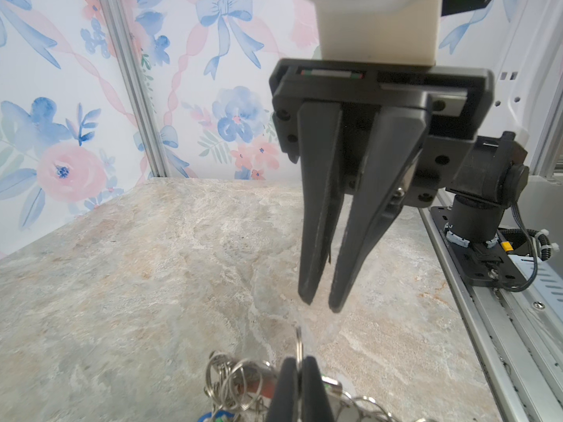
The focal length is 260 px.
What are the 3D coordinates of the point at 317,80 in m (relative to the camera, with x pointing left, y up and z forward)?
(-0.017, 0.057, 0.124)

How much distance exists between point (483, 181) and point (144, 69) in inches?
32.08

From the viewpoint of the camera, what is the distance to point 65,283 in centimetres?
40.3

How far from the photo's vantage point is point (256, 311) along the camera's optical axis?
0.319 meters

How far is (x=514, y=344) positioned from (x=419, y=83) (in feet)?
0.933

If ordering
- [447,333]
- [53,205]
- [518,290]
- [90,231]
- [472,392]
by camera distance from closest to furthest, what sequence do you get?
[472,392]
[447,333]
[518,290]
[90,231]
[53,205]

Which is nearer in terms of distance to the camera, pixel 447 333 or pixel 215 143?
pixel 447 333

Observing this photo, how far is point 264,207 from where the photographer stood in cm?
56.4

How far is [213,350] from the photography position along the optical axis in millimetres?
278

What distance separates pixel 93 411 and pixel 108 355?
0.056 meters

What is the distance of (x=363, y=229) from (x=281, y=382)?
0.058 meters

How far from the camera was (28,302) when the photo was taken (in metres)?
0.372

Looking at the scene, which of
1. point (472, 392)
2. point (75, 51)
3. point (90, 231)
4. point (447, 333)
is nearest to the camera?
point (472, 392)

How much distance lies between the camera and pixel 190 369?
0.262 m

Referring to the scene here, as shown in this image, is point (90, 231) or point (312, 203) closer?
point (312, 203)

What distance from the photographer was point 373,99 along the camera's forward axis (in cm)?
11.1

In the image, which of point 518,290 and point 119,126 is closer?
point 518,290

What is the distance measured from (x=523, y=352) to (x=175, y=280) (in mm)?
415

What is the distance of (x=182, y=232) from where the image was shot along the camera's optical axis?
1.646ft

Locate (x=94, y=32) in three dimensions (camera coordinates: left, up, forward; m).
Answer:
(0.435, 0.392, 0.663)

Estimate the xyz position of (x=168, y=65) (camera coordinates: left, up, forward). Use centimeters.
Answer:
(29.2, 35.5, 72.3)

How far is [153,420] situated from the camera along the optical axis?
225mm

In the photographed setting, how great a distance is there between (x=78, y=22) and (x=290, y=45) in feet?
1.542
